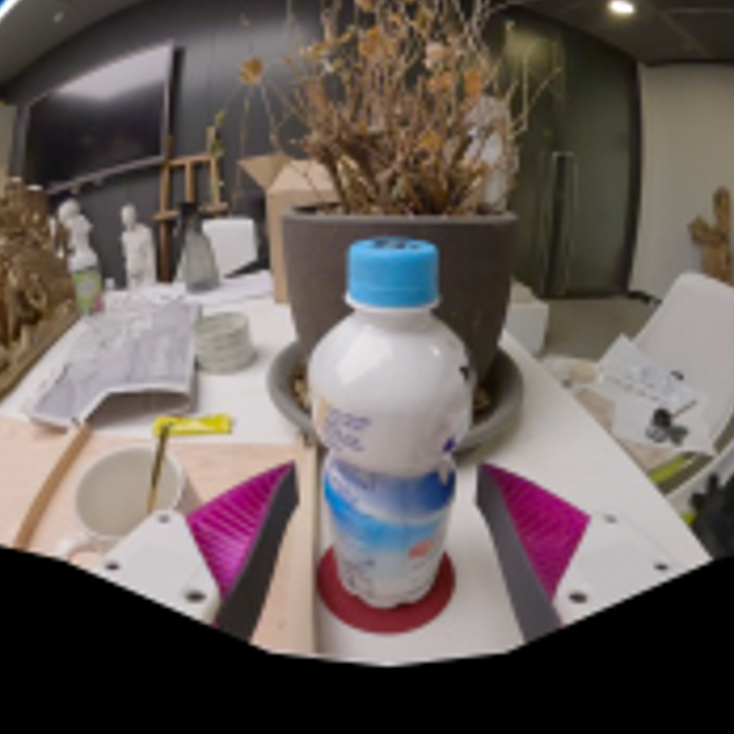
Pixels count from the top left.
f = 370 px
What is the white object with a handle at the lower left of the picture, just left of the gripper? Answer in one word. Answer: Mug
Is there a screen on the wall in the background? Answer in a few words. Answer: Yes, at the upper left.
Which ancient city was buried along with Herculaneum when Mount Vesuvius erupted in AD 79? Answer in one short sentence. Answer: Pompeii was buried along with Herculaneum.
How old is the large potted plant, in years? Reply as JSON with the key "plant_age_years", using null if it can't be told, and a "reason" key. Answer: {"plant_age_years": null, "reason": "The plant's age can't be told from a photo."}
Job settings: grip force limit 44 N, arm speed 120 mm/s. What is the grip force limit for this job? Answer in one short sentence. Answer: The grip force limit is 44 N.
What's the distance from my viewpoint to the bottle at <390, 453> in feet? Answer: 0.4
